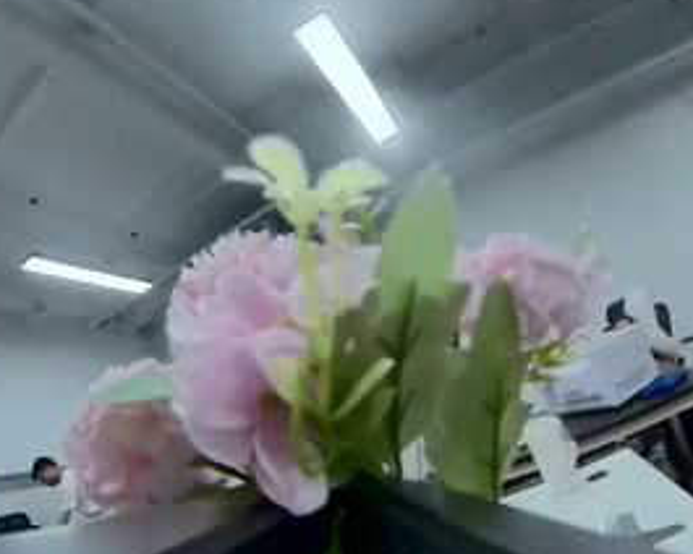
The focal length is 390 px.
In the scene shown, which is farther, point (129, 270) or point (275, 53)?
point (129, 270)

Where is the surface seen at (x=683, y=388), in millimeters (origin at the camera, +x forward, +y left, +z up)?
(1088, -1156, -383)

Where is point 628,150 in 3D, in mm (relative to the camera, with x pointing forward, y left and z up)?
(3129, -2632, 1177)

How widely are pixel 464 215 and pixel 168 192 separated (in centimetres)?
278.0

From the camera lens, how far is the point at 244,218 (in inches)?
163.42

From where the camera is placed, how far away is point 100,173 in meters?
2.84

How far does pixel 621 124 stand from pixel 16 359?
21.041 ft

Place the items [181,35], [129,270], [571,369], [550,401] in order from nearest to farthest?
[571,369] < [550,401] < [181,35] < [129,270]

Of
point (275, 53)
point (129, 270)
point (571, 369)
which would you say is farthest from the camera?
point (129, 270)

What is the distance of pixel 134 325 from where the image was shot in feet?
15.84

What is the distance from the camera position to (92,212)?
315.0 cm

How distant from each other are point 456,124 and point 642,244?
206.8 centimetres

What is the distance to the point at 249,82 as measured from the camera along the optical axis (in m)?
2.82

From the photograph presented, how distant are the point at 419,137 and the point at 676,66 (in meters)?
2.64

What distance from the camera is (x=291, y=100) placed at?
10.373 ft

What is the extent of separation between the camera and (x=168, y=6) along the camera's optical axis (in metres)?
2.04

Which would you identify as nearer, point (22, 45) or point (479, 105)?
point (22, 45)

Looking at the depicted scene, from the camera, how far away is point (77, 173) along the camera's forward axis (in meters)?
2.71

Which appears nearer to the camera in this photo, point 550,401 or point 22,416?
point 550,401

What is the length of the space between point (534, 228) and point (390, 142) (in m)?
1.66

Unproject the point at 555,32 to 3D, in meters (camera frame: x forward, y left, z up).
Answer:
(3.379, -2.145, 2.498)

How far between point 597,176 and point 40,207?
4.92 m

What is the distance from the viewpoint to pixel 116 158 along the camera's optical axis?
2775 mm
